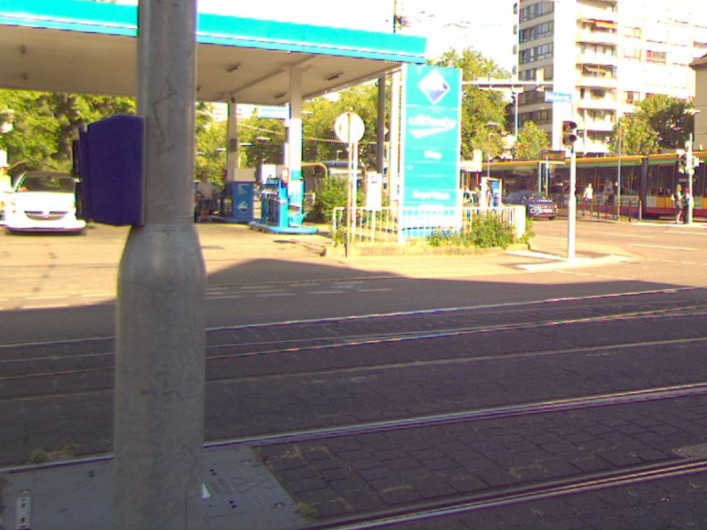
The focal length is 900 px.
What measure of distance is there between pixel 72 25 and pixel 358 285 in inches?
482

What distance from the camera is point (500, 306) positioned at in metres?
9.91

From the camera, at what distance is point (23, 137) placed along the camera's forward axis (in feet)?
159

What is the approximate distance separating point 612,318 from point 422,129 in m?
11.5

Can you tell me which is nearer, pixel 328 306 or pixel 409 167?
pixel 328 306

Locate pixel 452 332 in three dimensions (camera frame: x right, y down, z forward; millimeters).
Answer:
(900, 587, 8190)

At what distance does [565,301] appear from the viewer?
34.0ft

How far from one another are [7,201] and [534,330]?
17.5m

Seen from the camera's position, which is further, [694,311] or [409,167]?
[409,167]

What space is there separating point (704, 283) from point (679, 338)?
189 inches

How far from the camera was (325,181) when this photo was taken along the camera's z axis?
118 feet

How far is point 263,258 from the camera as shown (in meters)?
16.9

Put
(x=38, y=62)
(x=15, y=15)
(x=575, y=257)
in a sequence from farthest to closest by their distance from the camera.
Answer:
1. (x=38, y=62)
2. (x=15, y=15)
3. (x=575, y=257)

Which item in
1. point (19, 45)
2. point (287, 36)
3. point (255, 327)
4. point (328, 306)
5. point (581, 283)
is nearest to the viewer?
point (255, 327)

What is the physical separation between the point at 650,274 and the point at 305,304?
599cm

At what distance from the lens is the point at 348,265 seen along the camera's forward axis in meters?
16.3

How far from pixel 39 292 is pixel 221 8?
1124 cm

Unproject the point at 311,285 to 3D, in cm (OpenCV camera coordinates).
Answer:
(-54, 26, 1325)

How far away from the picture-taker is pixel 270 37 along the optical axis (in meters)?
22.8

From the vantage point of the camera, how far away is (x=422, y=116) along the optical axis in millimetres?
19734

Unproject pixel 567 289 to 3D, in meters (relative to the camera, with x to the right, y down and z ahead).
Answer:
(2.74, 0.32, 11.35)

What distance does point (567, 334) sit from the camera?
8.05 metres

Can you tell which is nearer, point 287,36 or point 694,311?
point 694,311
